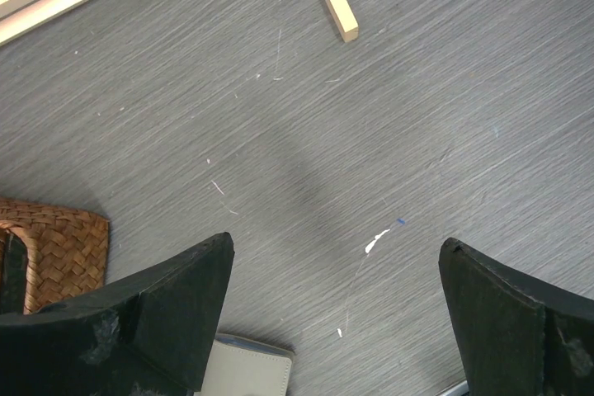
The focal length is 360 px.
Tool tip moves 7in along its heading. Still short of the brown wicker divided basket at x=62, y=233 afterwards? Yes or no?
no
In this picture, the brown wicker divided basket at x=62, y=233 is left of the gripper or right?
left
